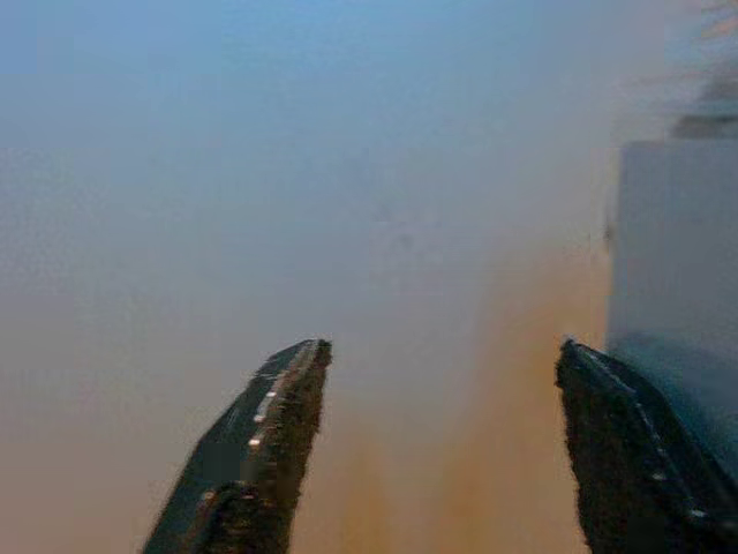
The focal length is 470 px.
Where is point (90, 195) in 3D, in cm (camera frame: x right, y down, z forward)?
(-10.8, -3.1, 17.8)

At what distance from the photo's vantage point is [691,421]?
0.08 m

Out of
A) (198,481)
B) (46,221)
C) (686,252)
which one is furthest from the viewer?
(46,221)

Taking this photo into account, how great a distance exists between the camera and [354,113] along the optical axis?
194 millimetres

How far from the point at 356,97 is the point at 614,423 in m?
0.16

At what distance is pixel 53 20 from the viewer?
155 mm

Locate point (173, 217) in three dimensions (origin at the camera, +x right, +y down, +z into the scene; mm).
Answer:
(-81, -23, 190)

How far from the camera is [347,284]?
0.22m

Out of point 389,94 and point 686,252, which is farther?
point 389,94

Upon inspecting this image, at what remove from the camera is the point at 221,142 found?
184 mm

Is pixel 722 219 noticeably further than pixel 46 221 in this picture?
No

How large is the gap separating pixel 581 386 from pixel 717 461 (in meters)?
0.03

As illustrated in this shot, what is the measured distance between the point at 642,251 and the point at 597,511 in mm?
54

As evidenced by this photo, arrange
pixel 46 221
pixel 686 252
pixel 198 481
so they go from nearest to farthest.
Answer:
pixel 198 481 < pixel 686 252 < pixel 46 221

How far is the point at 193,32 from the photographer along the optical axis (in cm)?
16.7

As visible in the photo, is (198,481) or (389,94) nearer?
(198,481)

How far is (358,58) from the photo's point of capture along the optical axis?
18.6cm

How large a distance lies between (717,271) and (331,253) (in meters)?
0.15

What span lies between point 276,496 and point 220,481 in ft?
0.04

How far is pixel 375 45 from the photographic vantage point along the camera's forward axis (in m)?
0.19

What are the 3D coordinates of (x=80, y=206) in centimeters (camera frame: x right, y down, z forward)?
(-11.3, -2.7, 17.9)

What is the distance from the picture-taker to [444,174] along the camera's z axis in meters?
0.21

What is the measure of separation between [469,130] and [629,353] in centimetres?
13.7
